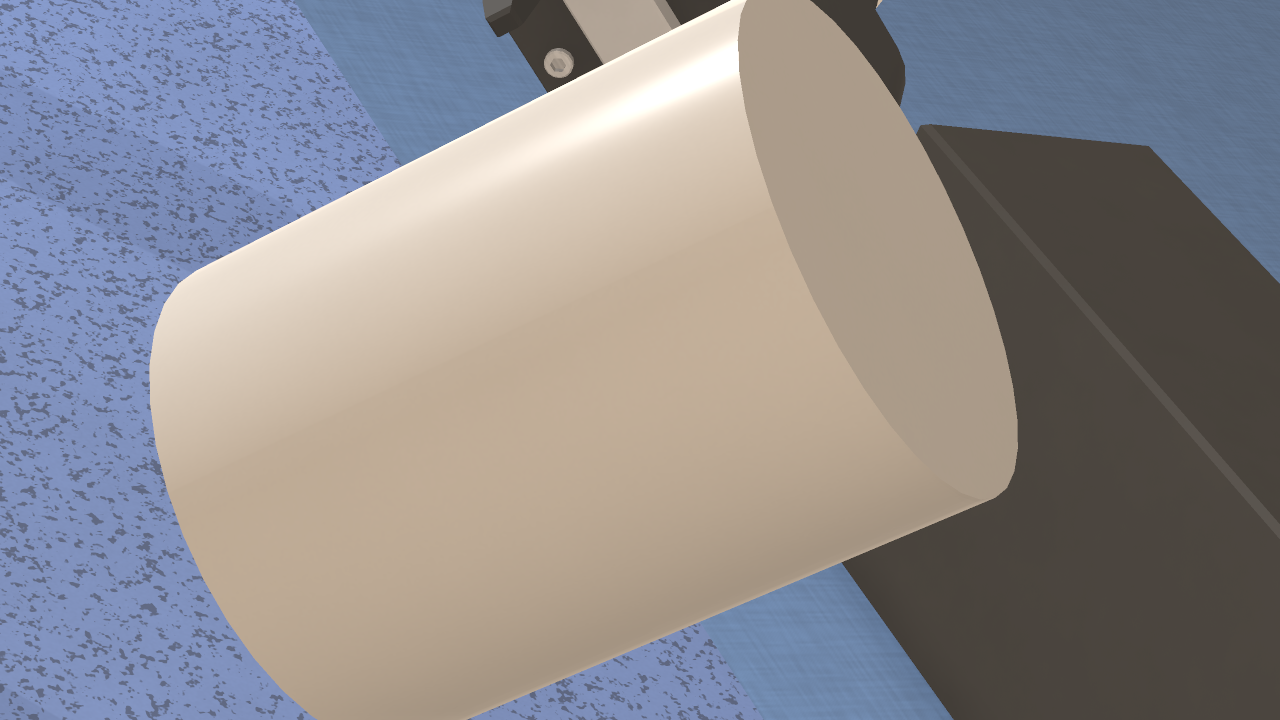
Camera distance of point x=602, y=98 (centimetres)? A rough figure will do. Roughly 42 centimetres from the viewpoint.
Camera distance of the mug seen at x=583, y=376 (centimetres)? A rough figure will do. Roughly 40 centimetres from the viewpoint.
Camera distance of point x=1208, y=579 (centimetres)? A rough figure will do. Roughly 182 centimetres from the viewpoint.
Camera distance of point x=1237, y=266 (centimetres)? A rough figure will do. Roughly 205 centimetres from the viewpoint.
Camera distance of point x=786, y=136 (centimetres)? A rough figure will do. Roughly 41 centimetres from the viewpoint.
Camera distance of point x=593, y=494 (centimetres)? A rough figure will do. Roughly 41 centimetres from the viewpoint.
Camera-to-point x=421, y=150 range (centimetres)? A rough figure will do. 239 centimetres from the camera.
